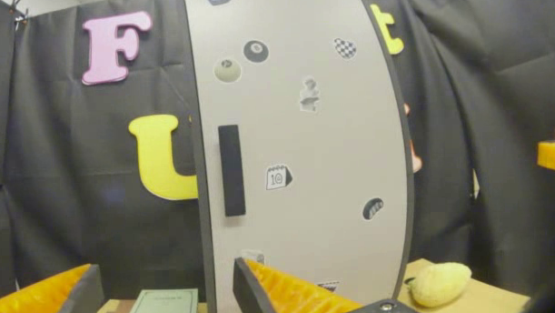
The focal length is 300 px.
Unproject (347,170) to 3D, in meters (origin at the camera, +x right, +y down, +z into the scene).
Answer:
(0.128, 0.030, 0.515)

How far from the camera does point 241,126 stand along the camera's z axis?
0.476 meters

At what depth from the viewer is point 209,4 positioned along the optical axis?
0.488 m

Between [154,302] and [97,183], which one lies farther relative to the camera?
[97,183]

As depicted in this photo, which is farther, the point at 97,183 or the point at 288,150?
the point at 97,183

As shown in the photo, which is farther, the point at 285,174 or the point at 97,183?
the point at 97,183

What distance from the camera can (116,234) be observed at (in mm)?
870

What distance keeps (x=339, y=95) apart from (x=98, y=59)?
0.944 metres

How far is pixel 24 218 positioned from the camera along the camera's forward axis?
2.513 feet

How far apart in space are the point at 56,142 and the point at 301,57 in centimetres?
92.3

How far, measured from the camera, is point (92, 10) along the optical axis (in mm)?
932

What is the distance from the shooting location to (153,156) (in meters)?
0.905

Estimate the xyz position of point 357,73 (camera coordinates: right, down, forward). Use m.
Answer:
(0.162, -0.168, 0.524)

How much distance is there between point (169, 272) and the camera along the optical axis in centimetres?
89.4

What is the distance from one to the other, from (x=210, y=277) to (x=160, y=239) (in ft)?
1.677

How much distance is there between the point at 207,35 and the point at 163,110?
54.9cm

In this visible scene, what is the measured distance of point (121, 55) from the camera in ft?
3.099
